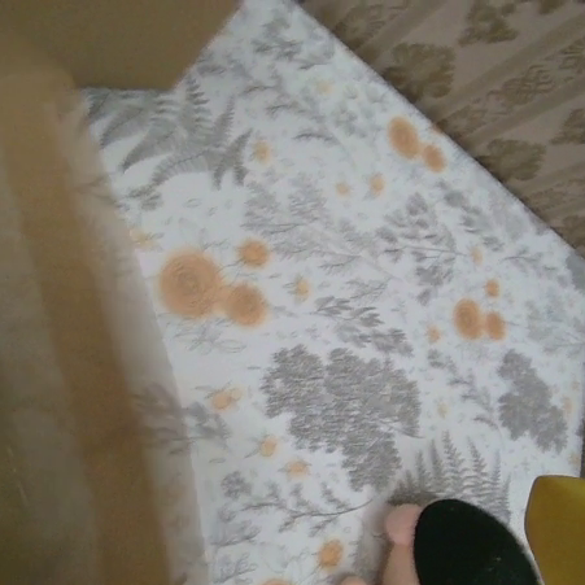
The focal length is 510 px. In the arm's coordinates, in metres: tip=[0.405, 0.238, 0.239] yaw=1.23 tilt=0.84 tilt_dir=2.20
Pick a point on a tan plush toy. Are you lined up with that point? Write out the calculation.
Tan plush toy: pixel (458, 567)
Spot straight below the gripper: (61, 455)
Gap right in the image: about 0.234 m
Gap up in the image: about -0.077 m
Image right, in the arm's axes = (cos(yaw), sin(yaw)) = (cos(1.23), sin(1.23)) = (0.334, 0.942)
Image up, in the arm's axes = (-sin(yaw), cos(yaw)) = (-0.942, 0.334)
Move = gap right * image right + gap up * image up = 0.234 * (0.334, 0.942) + (-0.077) * (-0.942, 0.334) = (0.151, 0.195) m
Target = tip + move = (0.405, 0.238) + (0.151, 0.195) = (0.556, 0.433) m
Length of the move = sqrt(0.151^2 + 0.195^2) = 0.247 m
Lined up (within 0.02 m)? 0.247 >= 0.02, so no
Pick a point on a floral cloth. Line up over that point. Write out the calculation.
Floral cloth: pixel (375, 321)
Spot straight below the gripper: (61, 455)
Gap right in the image: about 0.236 m
Gap up in the image: about 0.097 m
Image right, in the arm's axes = (cos(yaw), sin(yaw)) = (cos(1.23), sin(1.23)) = (0.334, 0.942)
Image up, in the arm's axes = (-sin(yaw), cos(yaw)) = (-0.942, 0.334)
Move = gap right * image right + gap up * image up = 0.236 * (0.334, 0.942) + 0.097 * (-0.942, 0.334) = (-0.013, 0.255) m
Target = tip + move = (0.405, 0.238) + (-0.013, 0.255) = (0.392, 0.493) m
Length of the move = sqrt((-0.013)^2 + 0.255^2) = 0.255 m
Lined up before moving (within 0.02 m)? 0.255 >= 0.02, so no
